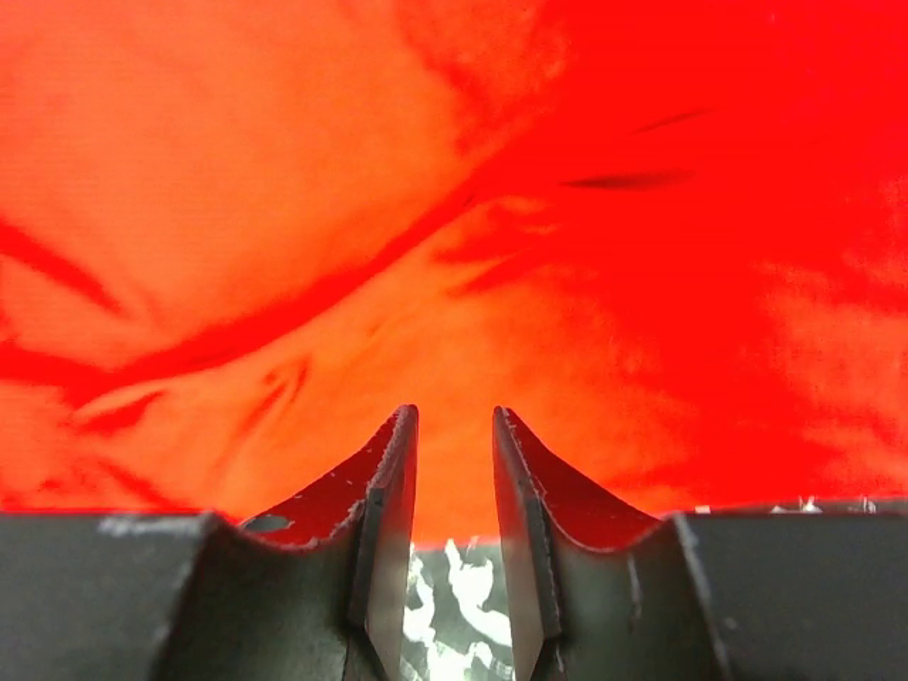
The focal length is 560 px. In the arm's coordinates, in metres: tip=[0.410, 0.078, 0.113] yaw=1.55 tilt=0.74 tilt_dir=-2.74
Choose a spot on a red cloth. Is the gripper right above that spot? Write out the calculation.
Red cloth: at (613, 220)
Going straight down, the gripper lands at: (536, 345)
Offset right in the image ≈ 0.030 m
Offset up in the image ≈ 0.052 m
Image right, in the arm's axes = (cos(yaw), sin(yaw)) = (cos(1.55), sin(1.55)) = (0.021, 1.000)
Image up, in the arm's axes = (-sin(yaw), cos(yaw)) = (-1.000, 0.021)
Move = offset right * image right + offset up * image up = 0.030 * (0.021, 1.000) + 0.052 * (-1.000, 0.021) = (-0.051, 0.031) m
Target = tip + move = (0.410, 0.078) + (-0.051, 0.031) = (0.359, 0.109) m
Distance to move = sqrt((-0.051)^2 + 0.031^2) = 0.060 m
Lined up (within 0.02 m)? 0.060 >= 0.02, so no
